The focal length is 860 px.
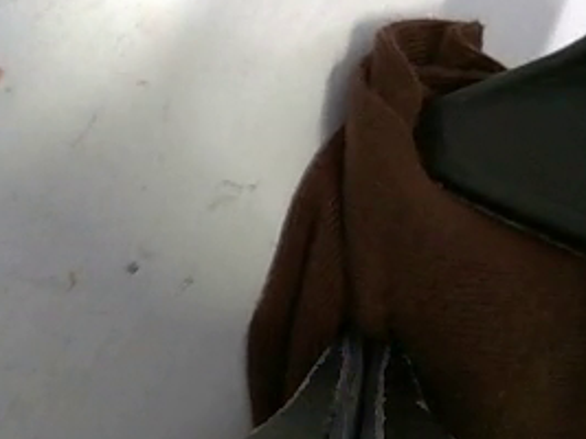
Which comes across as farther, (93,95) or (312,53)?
(312,53)

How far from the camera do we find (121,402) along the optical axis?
12.4cm

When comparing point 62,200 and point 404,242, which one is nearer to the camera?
point 62,200

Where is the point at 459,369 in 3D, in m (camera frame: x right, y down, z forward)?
(0.027, 0.024, 0.136)

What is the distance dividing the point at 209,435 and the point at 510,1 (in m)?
0.115

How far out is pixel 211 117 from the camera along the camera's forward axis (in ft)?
0.434

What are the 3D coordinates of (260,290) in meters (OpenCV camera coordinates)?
(-0.005, 0.012, 0.141)

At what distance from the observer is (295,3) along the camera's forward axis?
0.142 m

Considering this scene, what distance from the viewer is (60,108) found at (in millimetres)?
115

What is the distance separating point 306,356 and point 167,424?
0.026m

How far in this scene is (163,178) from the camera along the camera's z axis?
5.00 inches

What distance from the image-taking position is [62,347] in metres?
0.118

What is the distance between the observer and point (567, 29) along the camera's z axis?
20.6 centimetres

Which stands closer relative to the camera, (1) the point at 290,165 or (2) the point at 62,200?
(2) the point at 62,200

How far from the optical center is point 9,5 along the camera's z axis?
110 millimetres

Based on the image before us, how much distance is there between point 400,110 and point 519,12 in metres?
0.063

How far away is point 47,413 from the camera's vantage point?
0.382 ft

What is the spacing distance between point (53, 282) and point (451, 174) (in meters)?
0.061

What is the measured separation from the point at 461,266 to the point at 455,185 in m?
0.013

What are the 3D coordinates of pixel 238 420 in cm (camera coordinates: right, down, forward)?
(-0.9, 3.3, 14.0)

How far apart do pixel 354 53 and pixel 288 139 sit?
22 millimetres
